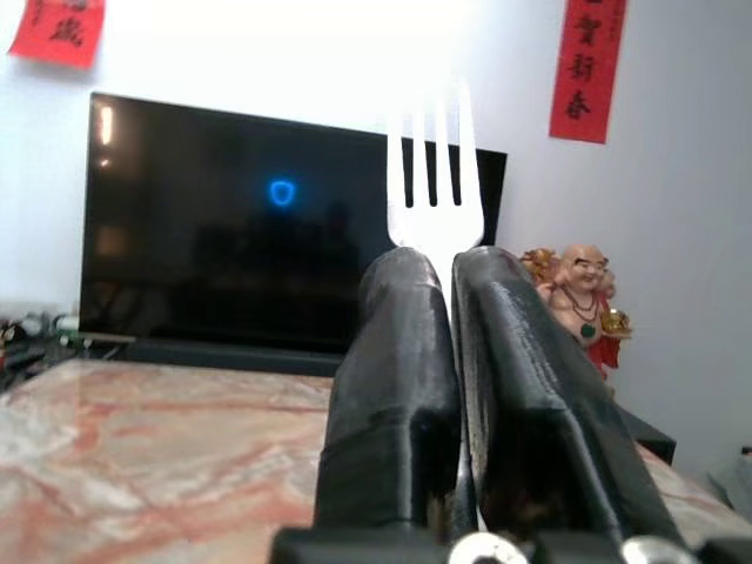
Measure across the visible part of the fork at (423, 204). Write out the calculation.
Physical size ≈ 2.3 cm
Opposite edges: (388, 208), (479, 198)
Size in pixels = sqrt((479 - 388)^2 + (208 - 198)^2) = 92 px
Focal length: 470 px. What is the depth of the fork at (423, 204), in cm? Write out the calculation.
Distance from the camera = focal length * physical size / size in pixels = 470 * 2.3 / 92 = 11.8 cm
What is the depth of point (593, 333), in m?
1.219
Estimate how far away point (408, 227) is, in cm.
11.5
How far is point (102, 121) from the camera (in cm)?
109.5
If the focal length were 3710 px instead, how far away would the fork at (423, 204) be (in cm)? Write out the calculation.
Distance from the camera = focal length * physical size / size in pixels = 3710 * 2.3 / 92 = 92.8 cm
